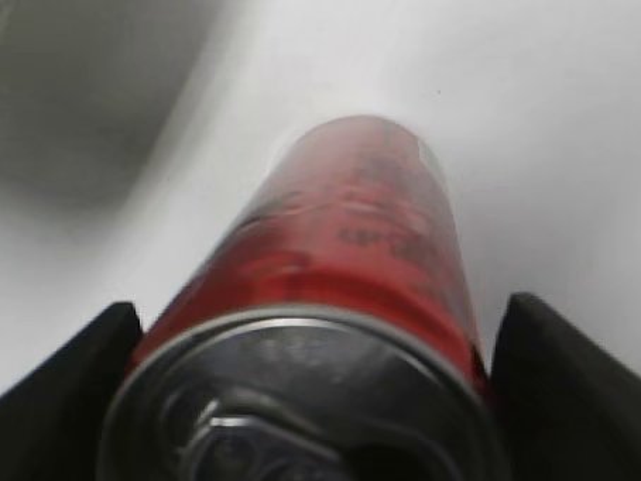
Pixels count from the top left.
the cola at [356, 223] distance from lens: 5 in.
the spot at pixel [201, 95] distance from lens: 9 in.
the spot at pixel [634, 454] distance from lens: 3 in.
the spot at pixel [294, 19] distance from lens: 8 in.
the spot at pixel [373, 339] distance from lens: 3 in.
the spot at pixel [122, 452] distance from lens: 4 in.
